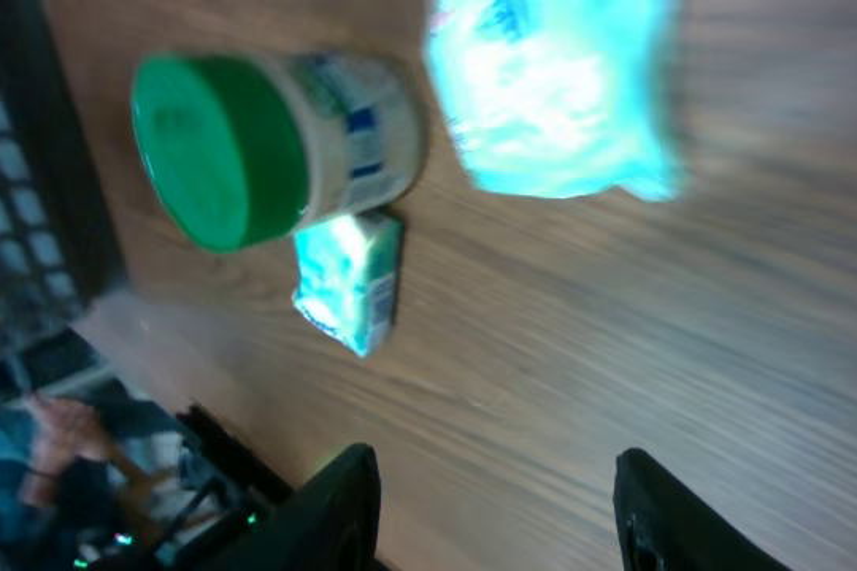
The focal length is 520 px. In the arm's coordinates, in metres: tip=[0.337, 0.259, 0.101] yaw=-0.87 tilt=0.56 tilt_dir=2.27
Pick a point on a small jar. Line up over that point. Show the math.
Small jar: pixel (278, 135)
Where the gripper would land: (672, 273)
Gap right in the picture ~ -0.112 m
Gap up in the picture ~ 0.046 m
Picture right, in the arm's axes = (cos(yaw), sin(yaw)) = (cos(-0.87), sin(-0.87)) = (0.645, -0.764)
Picture up, in the arm's axes = (-sin(yaw), cos(yaw)) = (0.764, 0.645)
Move = gap right * picture right + gap up * picture up = -0.112 * (0.645, -0.764) + 0.046 * (0.764, 0.645) = (-0.037, 0.115) m
Goal = tip + move = (0.337, 0.259) + (-0.037, 0.115) = (0.300, 0.374) m
Distance to move = sqrt((-0.037)**2 + 0.115**2) = 0.121 m
Lined up before the move (within 0.02 m)? 0.121 >= 0.02, so no
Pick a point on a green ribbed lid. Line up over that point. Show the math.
Green ribbed lid: pixel (222, 153)
Where the gripper would land: (672, 273)
Gap right in the picture ~ -0.122 m
Gap up in the picture ~ 0.041 m
Picture right, in the arm's axes = (cos(yaw), sin(yaw)) = (cos(-0.87), sin(-0.87)) = (0.645, -0.764)
Picture up, in the arm's axes = (-sin(yaw), cos(yaw)) = (0.764, 0.645)
Move = gap right * picture right + gap up * picture up = -0.122 * (0.645, -0.764) + 0.041 * (0.764, 0.645) = (-0.047, 0.120) m
Goal = tip + move = (0.337, 0.259) + (-0.047, 0.120) = (0.290, 0.379) m
Distance to move = sqrt((-0.047)**2 + 0.120**2) = 0.129 m
Lined up before the move (within 0.02 m)? 0.129 >= 0.02, so no
